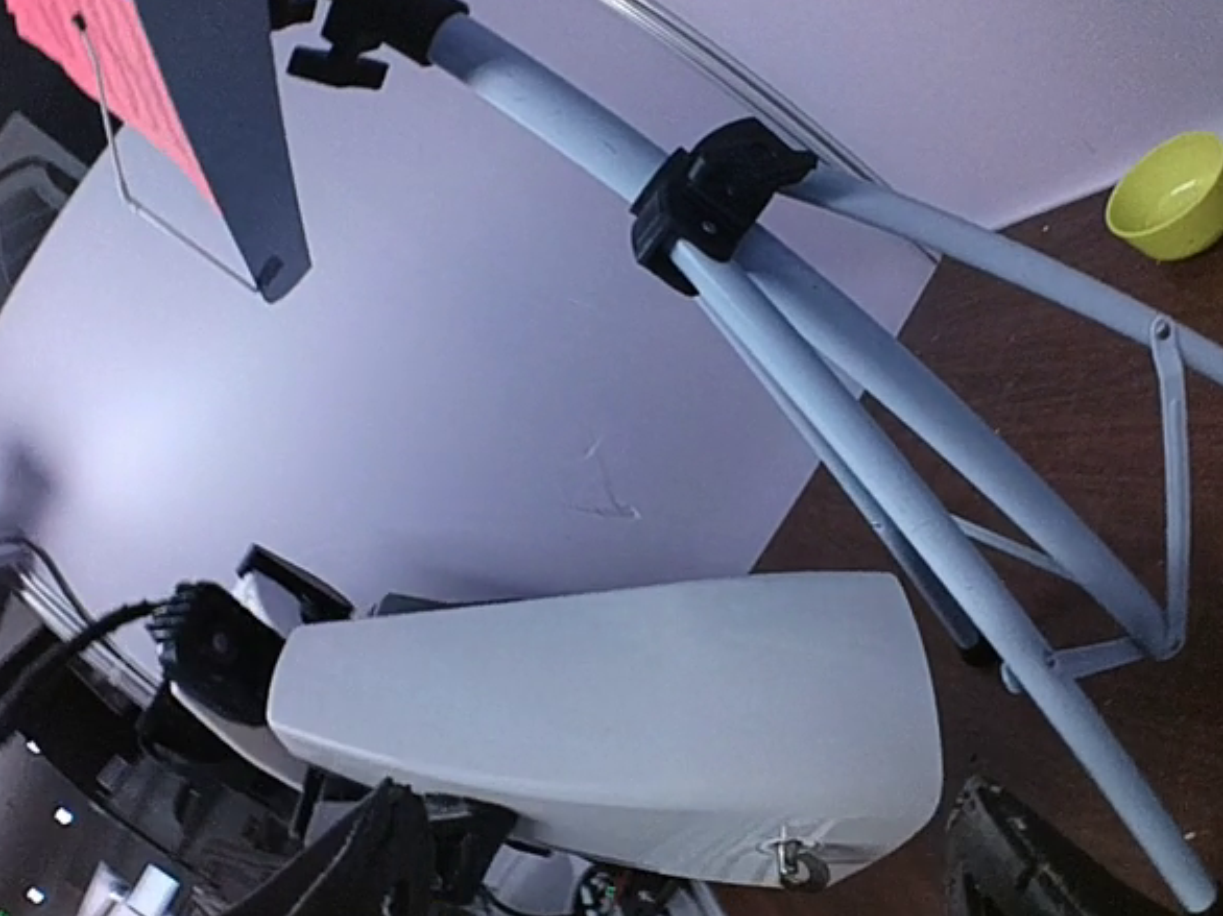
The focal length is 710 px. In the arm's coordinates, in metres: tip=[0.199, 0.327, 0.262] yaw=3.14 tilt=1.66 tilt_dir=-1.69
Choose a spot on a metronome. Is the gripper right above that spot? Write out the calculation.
Metronome: pixel (230, 130)
Going straight down, the gripper lands: below the image
Gap right in the image ≈ 0.018 m
Gap up in the image ≈ 0.123 m
Image right, in the arm's axes = (cos(yaw), sin(yaw)) = (cos(3.14), sin(3.14)) = (-1.000, 0.002)
Image up, in the arm's axes = (-sin(yaw), cos(yaw)) = (-0.002, -1.000)
Move = gap right × image right + gap up × image up = 0.018 × (-1.000, 0.002) + 0.123 × (-0.002, -1.000) = (-0.018, -0.123) m
New position = tip + move = (0.199, 0.327) + (-0.018, -0.123) = (0.181, 0.204) m
Length of the move = √((-0.018)² + (-0.123)²) = 0.124 m
Lined up (within 0.02 m)? 0.124 ≥ 0.02, so no
